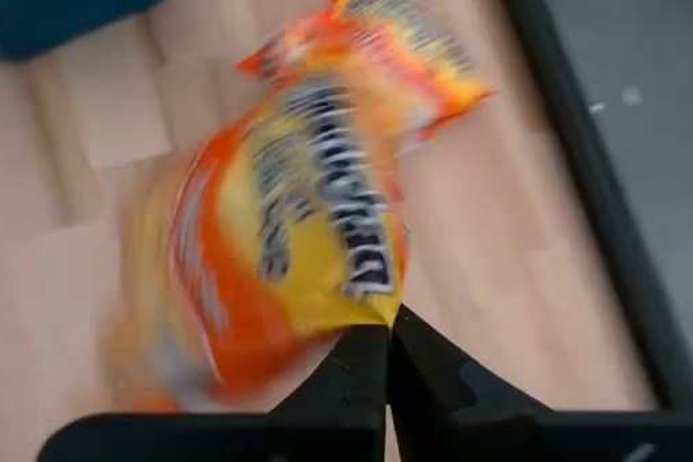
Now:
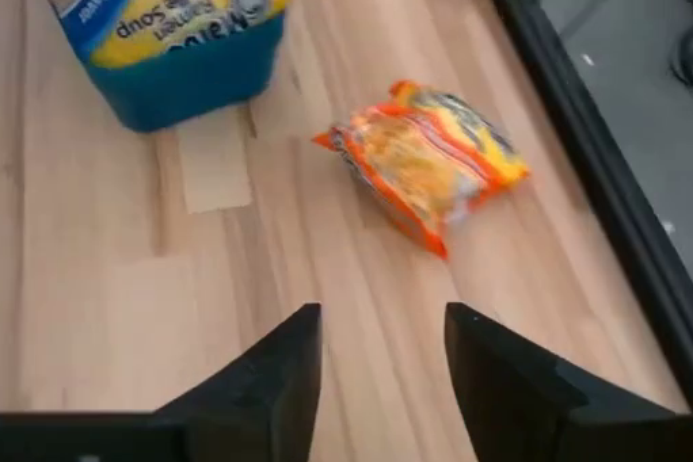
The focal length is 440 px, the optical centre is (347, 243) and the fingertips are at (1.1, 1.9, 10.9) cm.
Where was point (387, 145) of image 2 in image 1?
[329, 73]
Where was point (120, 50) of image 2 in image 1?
out of view
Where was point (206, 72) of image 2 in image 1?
out of view
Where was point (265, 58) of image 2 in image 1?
out of view
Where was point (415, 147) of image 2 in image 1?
[361, 74]
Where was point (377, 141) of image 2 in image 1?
[316, 68]
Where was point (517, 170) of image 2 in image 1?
[475, 92]
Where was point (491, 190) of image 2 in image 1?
[446, 119]
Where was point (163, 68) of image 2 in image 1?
out of view
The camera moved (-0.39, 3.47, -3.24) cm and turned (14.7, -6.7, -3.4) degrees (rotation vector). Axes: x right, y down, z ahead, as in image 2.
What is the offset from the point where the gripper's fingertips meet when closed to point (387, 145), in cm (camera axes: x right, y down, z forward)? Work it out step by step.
Same point in image 1: (329, 73)
Lens distortion: small
Without the rotation = (329, 73) rotated by (-14.7, 6.7, 3.4) degrees = (387, 194)
Parallax in y = 194 - 145 = 49 px
Pixels from centre = 194 - 243 = -49 px
Depth = (focal length * move down - pixels from centre * move ahead) / parallax = (440 * 3.47 - (-49) * (-3.24)) / 49 = (1526.8 - 158.76) / 49 = 1368.04 / 49 = 27.9 cm
Right of the camera = (x - centre x) * depth / focal length = (387 - 347) * 27.9 / 440 = 2.5 cm
Down from the camera = (y - centre y) * depth / focal length = (145 - 243) * 27.9 / 440 = -6.2 cm
Offset = (right, down, depth) - fingertips = (2.5, -6.2, 27.9) - (1.1, 1.9, 10.9) = (1.4, -8.1, 17.0) cm
Between the fingers? no
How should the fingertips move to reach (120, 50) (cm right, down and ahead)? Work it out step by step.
Same point in image 1: out of view, so can't triangulate
Estimated depth: about 23.7 cm
Right of the camera: about -12.4 cm
Down from the camera: about -10.5 cm
Offset = (right, down, depth) - fingertips = (-12.4, -10.5, 23.7) - (1.1, 1.9, 10.9) = (-13.5, -12.4, 12.8) cm
Between the fingers? no
